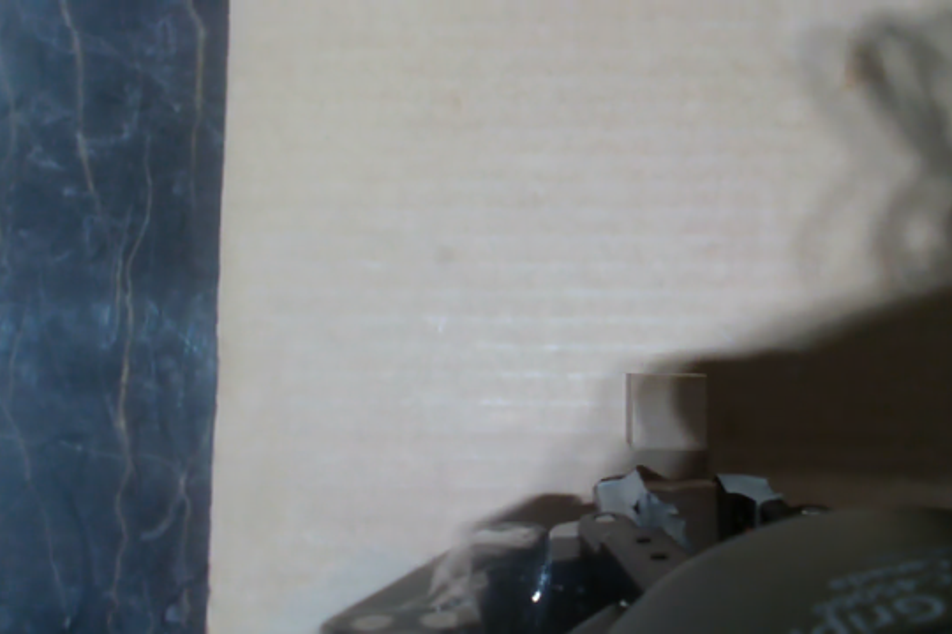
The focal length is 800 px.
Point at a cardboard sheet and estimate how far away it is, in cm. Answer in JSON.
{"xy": [556, 187], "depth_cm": 22.6}
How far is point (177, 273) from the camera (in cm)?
23.9
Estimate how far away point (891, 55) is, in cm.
22.8
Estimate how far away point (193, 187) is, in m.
0.242
